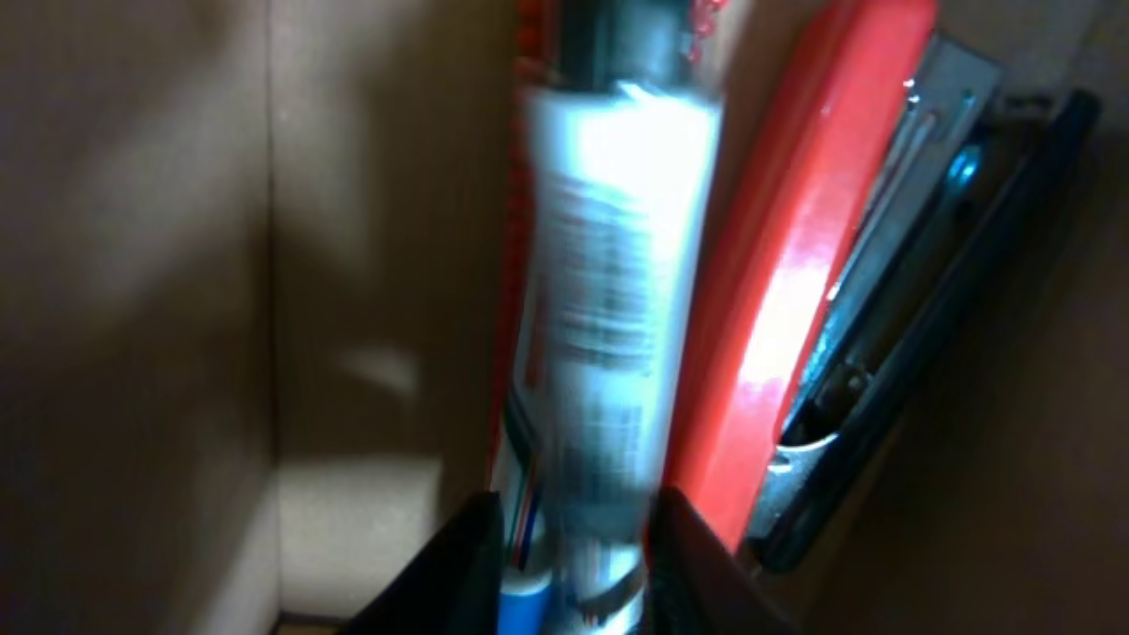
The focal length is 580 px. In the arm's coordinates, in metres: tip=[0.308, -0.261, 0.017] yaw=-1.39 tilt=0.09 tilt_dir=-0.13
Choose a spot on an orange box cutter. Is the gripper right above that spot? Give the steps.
Orange box cutter: pixel (770, 270)
Going straight down, the gripper lands at: (563, 520)
Offset right in the picture ≈ 0.031 m
Offset up in the picture ≈ 0.041 m
Picture right, in the arm's axes = (cos(yaw), sin(yaw)) = (cos(-1.39), sin(-1.39)) = (0.180, -0.984)
Picture up, in the arm's axes = (-sin(yaw), cos(yaw)) = (0.984, 0.180)
Move = offset right · picture right + offset up · picture up = 0.031 · (0.180, -0.984) + 0.041 · (0.984, 0.180) = (0.046, -0.023) m
Target = tip + move = (0.308, -0.261) + (0.046, -0.023) = (0.354, -0.284) m
Distance to move = √(0.046² + (-0.023)²) = 0.051 m
Lined up (within 0.02 m)? 0.051 ≥ 0.02, so no
